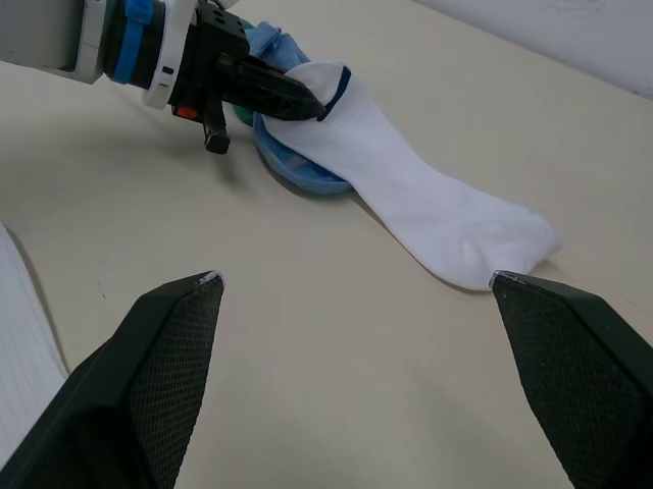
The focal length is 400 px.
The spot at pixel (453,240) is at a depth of 0.25 metres.
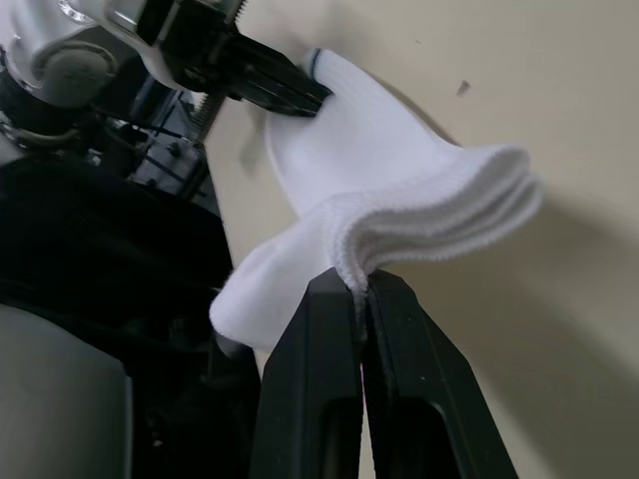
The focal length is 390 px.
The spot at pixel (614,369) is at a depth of 0.10 metres.
